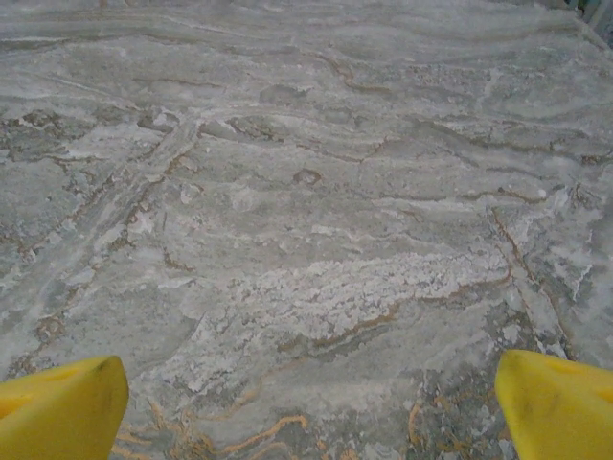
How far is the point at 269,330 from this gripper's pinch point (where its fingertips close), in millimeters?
62

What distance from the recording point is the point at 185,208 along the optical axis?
0.624 ft

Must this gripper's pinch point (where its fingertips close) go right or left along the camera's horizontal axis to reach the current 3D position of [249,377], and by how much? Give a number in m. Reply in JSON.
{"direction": "left", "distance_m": 0.023}

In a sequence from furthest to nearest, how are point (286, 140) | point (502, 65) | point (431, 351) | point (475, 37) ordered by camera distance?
point (475, 37) → point (502, 65) → point (286, 140) → point (431, 351)

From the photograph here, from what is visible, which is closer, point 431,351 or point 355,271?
point 431,351

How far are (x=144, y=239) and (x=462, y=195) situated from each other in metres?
0.162

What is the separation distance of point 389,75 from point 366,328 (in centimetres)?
18.7

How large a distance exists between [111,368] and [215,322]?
0.066 m

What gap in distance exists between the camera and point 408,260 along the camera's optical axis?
0.172m

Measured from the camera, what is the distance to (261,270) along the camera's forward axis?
169mm

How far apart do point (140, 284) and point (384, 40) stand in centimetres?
25.2

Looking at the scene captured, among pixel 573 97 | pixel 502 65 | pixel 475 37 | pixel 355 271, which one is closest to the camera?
pixel 355 271

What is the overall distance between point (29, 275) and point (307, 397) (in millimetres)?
136

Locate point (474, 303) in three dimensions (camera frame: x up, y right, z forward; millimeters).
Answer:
(-31, 71, 159)

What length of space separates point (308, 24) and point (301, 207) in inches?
7.68

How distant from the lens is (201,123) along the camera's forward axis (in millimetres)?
230

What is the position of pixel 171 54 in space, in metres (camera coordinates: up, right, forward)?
(0.133, -0.102, 0.279)

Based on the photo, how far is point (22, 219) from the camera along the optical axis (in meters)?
0.186

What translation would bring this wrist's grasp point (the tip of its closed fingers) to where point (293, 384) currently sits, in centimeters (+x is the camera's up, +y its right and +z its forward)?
(-2.2, -0.6, 4.7)

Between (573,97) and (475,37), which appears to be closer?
(573,97)

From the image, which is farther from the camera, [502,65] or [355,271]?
[502,65]

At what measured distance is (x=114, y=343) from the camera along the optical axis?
0.490 ft

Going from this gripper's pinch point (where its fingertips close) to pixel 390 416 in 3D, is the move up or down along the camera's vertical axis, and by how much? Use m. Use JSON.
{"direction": "down", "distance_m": 0.031}

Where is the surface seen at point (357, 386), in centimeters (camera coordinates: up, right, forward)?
(-5.8, 1.9, 13.9)

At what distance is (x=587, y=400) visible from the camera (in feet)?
0.216

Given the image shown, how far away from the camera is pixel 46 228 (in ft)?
0.601

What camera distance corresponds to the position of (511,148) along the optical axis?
21.7cm
